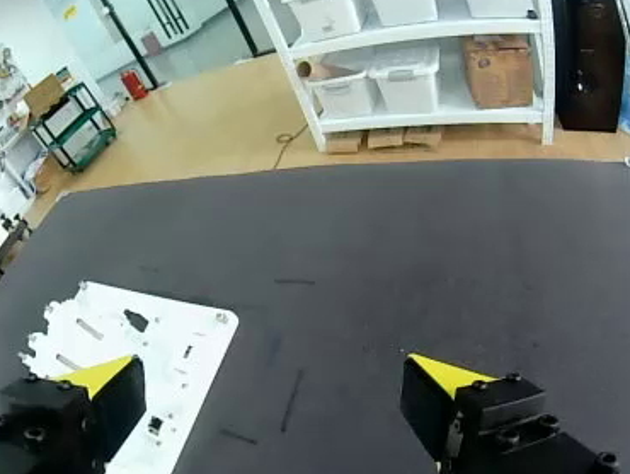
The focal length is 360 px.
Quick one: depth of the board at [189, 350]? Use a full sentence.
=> In camera coordinates, the board at [189, 350] has a depth of 13.1 inches.
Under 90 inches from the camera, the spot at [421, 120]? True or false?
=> True.
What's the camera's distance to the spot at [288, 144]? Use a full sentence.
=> From where the picture was taken, the spot at [288, 144] is about 71.5 inches away.
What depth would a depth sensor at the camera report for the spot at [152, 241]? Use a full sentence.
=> The distance from the camera to the spot at [152, 241] is 19.3 inches.
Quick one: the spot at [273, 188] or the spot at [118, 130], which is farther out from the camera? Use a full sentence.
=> Checking the spot at [118, 130] against the spot at [273, 188], the farther from the camera turns out to be the spot at [118, 130].
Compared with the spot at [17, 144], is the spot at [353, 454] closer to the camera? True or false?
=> True.
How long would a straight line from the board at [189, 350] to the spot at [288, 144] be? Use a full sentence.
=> The distance from the board at [189, 350] to the spot at [288, 144] is 62.9 inches.
